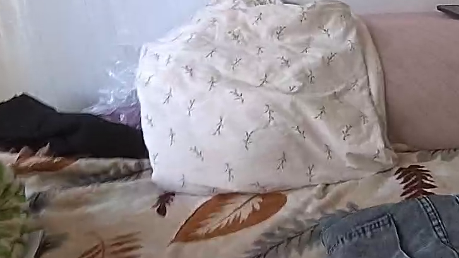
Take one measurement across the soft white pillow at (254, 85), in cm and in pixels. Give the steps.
Physical span ≈ 41.2 cm
Edges: (140, 101), (381, 69)
Span in pixels = √((381 − 140)² + (101 − 69)²) = 243 px
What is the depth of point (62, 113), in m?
0.710
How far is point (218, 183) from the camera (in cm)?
57.4
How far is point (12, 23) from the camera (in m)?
0.856
